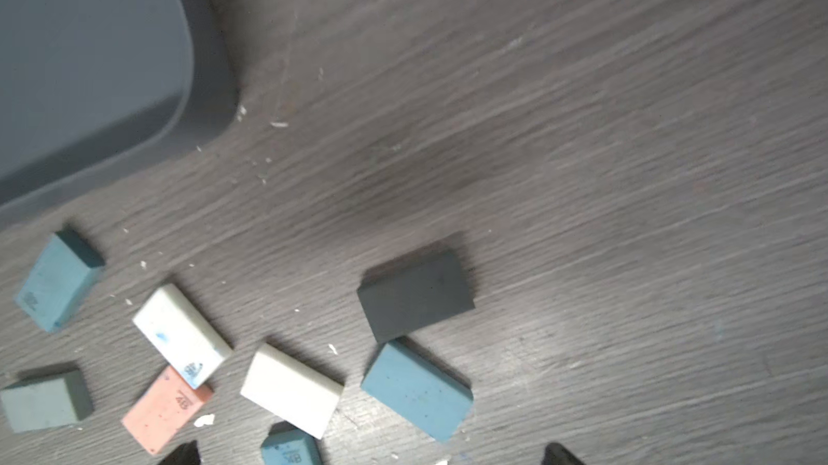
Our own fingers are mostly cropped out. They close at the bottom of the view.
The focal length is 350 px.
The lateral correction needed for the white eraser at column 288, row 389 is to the left.
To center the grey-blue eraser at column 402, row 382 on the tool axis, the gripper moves 0.010 m right and 0.026 m down.
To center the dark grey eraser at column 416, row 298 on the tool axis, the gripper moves 0.015 m right and 0.008 m up.
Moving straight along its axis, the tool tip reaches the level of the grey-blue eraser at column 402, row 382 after 0.053 m.
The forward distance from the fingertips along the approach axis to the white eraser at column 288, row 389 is 0.059 m.
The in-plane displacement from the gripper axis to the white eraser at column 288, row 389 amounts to 0.043 m left and 0.036 m down.
